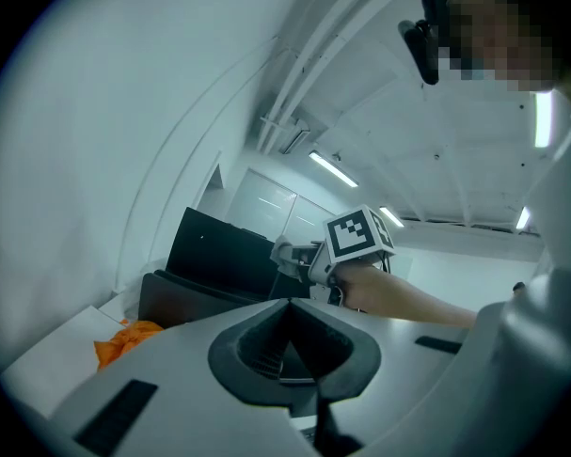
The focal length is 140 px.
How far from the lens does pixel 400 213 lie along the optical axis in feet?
13.932

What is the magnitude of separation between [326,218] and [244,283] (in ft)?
10.107

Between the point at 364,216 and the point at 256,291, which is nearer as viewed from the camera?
the point at 364,216

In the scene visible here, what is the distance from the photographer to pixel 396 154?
2252 mm

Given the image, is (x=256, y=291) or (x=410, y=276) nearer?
(x=256, y=291)

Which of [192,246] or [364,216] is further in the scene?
[192,246]

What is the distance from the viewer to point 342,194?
352.3cm

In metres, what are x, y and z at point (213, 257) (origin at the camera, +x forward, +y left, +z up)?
(0.471, 0.258, -0.102)

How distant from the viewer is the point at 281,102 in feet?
4.752

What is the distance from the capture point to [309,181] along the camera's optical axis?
10.364 feet

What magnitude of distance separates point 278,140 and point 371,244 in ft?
9.753

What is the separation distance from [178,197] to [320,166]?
124.30 inches

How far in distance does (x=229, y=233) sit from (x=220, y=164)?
1.421 meters

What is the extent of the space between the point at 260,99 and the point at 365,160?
2489mm

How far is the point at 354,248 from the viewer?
0.162 metres

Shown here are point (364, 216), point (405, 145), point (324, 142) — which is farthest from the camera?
point (324, 142)

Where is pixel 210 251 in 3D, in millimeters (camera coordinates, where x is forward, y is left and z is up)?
(467, 265, -81)

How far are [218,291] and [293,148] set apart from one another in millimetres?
3010

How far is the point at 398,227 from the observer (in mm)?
4361

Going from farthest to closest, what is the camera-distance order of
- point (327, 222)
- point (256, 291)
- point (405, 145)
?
point (405, 145) > point (256, 291) > point (327, 222)

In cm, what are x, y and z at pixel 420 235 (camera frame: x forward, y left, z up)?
(360.4, -435.5, -21.0)

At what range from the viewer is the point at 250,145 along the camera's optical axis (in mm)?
2647

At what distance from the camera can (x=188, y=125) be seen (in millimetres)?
577
